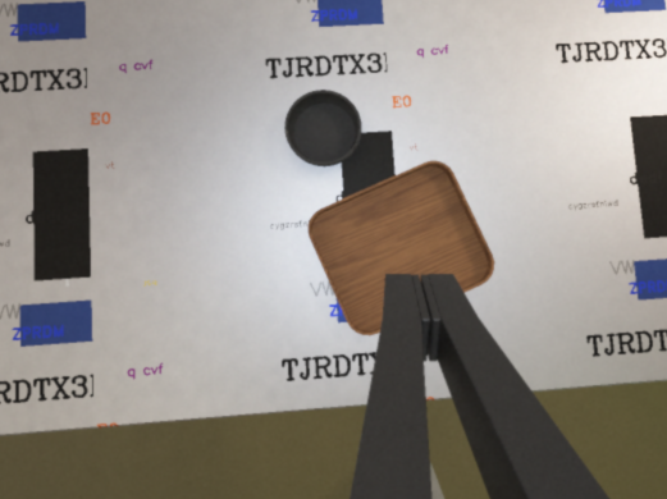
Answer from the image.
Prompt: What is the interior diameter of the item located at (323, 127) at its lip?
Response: around 0.062 m

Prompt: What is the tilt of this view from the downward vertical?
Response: around 4 degrees

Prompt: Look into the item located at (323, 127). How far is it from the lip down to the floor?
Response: around 0.016 m

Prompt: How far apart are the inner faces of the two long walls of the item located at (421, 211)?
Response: around 0.112 m

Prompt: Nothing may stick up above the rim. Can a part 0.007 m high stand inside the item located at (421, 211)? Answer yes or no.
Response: yes

